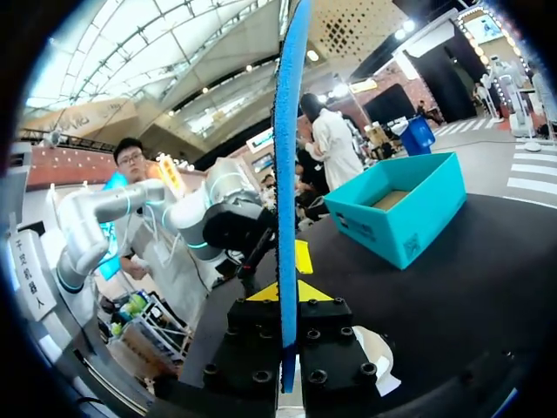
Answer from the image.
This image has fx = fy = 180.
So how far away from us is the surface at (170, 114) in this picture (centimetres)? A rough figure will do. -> 427 centimetres.
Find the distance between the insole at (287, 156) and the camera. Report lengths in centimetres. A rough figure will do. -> 6 centimetres.
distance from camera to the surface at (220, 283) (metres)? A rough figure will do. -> 0.81 metres.
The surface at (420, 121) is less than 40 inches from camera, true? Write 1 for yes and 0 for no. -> 0
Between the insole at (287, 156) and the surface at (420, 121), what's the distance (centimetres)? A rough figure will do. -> 325 centimetres.
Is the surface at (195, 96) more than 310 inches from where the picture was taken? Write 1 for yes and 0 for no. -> 0
